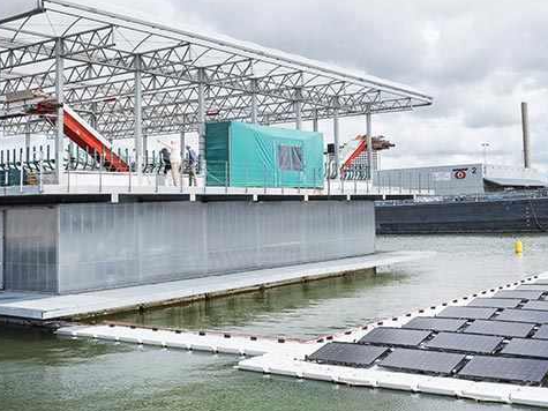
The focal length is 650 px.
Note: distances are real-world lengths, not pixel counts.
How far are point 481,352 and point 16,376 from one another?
9.00m

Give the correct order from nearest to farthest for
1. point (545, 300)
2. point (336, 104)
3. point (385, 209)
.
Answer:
point (545, 300) → point (336, 104) → point (385, 209)

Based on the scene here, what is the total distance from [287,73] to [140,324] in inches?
528

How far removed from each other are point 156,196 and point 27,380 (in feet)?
31.8

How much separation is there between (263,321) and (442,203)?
2192 inches

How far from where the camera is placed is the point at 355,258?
33.5m

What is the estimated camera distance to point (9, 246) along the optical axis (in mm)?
20047

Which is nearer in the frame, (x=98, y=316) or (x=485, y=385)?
(x=485, y=385)

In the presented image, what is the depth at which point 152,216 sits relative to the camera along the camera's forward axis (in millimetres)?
22045

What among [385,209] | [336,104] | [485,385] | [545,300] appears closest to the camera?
[485,385]

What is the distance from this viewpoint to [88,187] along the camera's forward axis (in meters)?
18.0

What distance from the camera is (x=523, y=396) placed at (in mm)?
10134

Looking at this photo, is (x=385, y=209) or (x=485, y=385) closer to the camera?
(x=485, y=385)

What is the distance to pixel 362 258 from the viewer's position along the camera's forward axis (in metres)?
33.4

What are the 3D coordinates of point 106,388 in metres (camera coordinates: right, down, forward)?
(-3.02, 3.30, 11.59)

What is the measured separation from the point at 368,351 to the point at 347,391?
1.89 m

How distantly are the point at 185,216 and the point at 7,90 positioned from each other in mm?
11939

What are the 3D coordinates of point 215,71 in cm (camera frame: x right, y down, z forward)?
(-229, -520, 2513)

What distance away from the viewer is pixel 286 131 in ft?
89.6

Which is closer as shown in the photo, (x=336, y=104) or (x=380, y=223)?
(x=336, y=104)

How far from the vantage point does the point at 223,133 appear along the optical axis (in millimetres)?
24468

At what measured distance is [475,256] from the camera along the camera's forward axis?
130 feet

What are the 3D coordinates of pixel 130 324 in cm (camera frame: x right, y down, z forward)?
(-385, 321, 1729)
